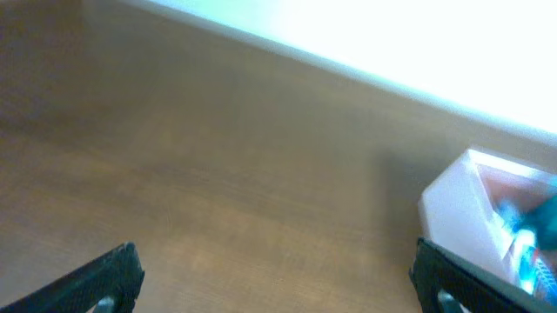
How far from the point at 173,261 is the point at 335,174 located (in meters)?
0.224

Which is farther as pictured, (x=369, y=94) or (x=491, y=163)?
(x=369, y=94)

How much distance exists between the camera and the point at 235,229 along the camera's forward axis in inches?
11.70

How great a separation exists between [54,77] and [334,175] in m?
0.408

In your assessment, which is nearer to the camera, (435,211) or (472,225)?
(472,225)

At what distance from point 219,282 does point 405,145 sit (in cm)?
35.6

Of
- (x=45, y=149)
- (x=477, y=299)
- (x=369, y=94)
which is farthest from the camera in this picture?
(x=369, y=94)

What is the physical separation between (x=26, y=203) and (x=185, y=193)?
14.5 centimetres

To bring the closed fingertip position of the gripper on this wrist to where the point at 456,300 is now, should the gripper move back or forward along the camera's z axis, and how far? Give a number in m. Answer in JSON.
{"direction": "back", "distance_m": 0.021}

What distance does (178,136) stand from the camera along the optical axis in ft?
1.202

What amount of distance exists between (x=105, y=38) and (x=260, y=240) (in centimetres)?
43.8

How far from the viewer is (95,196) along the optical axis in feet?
0.941

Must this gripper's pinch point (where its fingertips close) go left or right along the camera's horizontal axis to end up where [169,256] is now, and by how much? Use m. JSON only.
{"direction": "left", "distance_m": 0.102}

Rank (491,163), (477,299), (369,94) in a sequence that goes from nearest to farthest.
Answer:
(477,299) → (491,163) → (369,94)

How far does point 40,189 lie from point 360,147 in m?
0.397

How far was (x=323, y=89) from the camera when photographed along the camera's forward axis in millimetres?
521

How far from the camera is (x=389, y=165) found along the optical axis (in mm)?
420

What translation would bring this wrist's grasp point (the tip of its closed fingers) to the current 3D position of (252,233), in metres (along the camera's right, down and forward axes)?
(-0.027, 0.047, 0.203)

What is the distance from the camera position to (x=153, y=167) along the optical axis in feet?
1.068

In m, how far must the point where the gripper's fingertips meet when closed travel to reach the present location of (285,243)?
0.212

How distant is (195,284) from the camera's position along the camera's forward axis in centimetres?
25.2

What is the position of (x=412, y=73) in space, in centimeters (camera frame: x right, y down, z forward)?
(28.0, -17.6, 59.0)

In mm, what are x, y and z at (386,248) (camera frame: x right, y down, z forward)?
(123, 105, 323)

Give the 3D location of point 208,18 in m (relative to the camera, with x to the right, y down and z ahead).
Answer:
(-0.154, -0.300, 0.609)

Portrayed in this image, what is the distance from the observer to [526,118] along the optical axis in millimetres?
600

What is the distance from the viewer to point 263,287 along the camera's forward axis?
10.40 inches
